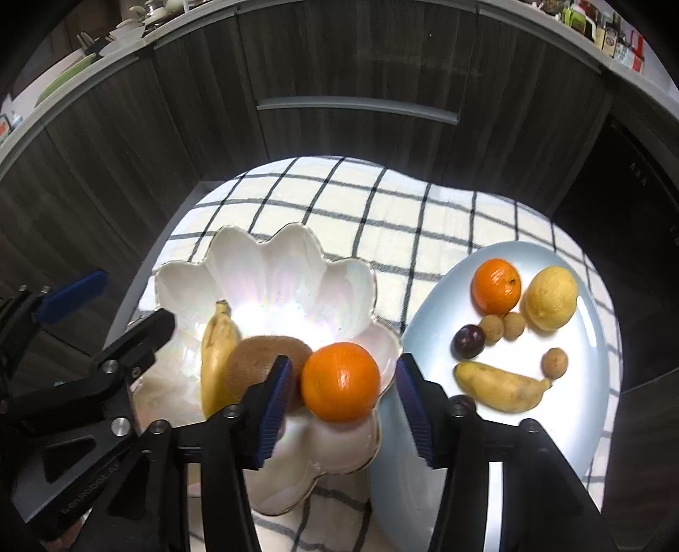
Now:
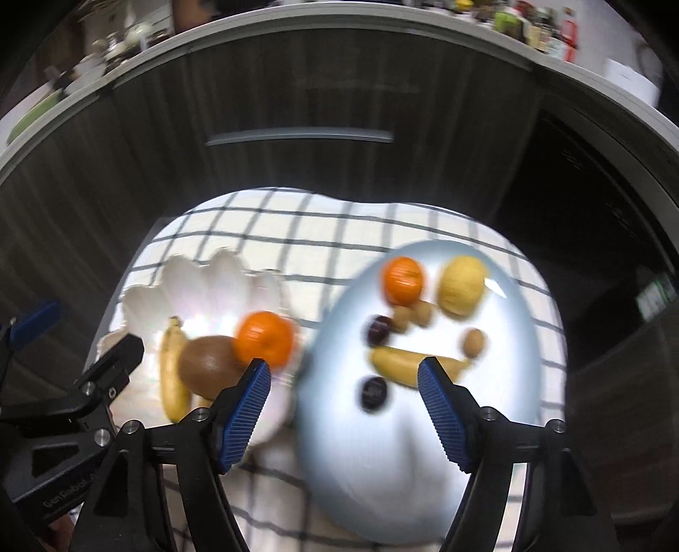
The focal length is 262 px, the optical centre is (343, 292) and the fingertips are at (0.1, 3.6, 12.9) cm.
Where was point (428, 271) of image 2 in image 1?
[521, 278]
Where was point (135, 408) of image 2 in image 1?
[168, 408]
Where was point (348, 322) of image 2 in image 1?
[435, 326]
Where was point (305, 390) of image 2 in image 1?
[384, 405]
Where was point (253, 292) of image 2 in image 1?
[328, 282]
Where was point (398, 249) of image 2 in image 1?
[487, 246]
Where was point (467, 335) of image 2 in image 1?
[552, 355]
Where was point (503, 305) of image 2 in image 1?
[583, 326]
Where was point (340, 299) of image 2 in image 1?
[428, 298]
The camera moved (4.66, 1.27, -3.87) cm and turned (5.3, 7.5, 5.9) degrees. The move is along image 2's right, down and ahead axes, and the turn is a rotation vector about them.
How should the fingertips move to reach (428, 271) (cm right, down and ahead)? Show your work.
Match in image 1: (521, 278)
Lens distortion: too large to triangulate
Depth by eye ≈ 28.6 cm
Right of the camera ≈ 9.6 cm
Down from the camera ≈ -2.4 cm
From the fingertips = (right, down, depth) - fingertips = (9.6, -2.4, 28.6) - (0.1, 3.6, 12.9) = (9.5, -6.0, 15.7) cm
Would closing now pinch that exact spot? no
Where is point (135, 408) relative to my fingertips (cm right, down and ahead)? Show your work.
Match in image 1: (168, 408)
Lens distortion: significant, but it mostly cancels in the depth
With the camera's turn undone = (168, 408) rotated by (-5.3, -7.5, -5.9) degrees = (119, 475)
Disparity in y = 475 - 408 = 67 px
Pixels from centre = 475 - 292 = 183 px
Depth = (focal length * move down - pixels from centre * move ahead) / disparity = (262 * 1.27 - 183 * (-3.87)) / 67 = (332.74 - (-708.21)) / 67 = 1040.95 / 67 = 15.5 cm
Right of the camera ≈ -18.0 cm
Down from the camera ≈ 10.0 cm
From the fingertips = (right, down, depth) - fingertips = (-18.0, 10.0, 15.5) - (0.1, 3.6, 12.9) = (-18.1, 6.4, 2.6) cm
Would closing now pinch that exact spot? no
